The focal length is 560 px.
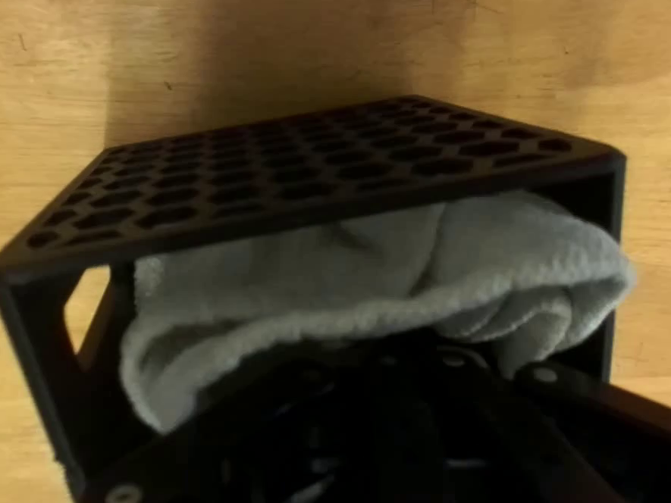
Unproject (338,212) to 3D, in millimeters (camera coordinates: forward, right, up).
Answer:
(119, 0, 8)

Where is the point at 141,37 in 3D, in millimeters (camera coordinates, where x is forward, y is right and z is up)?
(216, -77, 85)

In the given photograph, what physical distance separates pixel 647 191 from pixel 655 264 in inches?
1.66

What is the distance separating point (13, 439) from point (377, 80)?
9.65 inches

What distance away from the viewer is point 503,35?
24.6cm

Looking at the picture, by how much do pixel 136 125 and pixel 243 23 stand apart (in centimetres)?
6.0

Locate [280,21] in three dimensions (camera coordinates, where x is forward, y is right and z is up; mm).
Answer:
(225, -23, 93)

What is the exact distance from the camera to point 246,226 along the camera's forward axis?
11.7 centimetres

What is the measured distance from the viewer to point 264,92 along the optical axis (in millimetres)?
233

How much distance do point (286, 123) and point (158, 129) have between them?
0.055 m

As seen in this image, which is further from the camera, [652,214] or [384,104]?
[652,214]

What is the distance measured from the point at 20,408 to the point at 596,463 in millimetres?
254

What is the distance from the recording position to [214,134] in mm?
222

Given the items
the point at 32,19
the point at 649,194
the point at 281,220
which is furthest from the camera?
the point at 649,194

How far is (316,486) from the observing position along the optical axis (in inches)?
4.67

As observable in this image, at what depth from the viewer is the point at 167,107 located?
0.227 m

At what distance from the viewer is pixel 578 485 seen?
0.083m

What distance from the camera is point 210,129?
23.3 cm

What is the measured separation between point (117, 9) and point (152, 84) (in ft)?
0.098

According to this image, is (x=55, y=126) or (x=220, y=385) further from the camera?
(x=55, y=126)

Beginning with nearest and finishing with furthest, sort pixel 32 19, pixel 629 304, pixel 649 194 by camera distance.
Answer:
pixel 32 19 < pixel 649 194 < pixel 629 304

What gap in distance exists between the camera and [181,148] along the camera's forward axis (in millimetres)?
203

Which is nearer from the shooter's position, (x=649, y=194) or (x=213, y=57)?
(x=213, y=57)
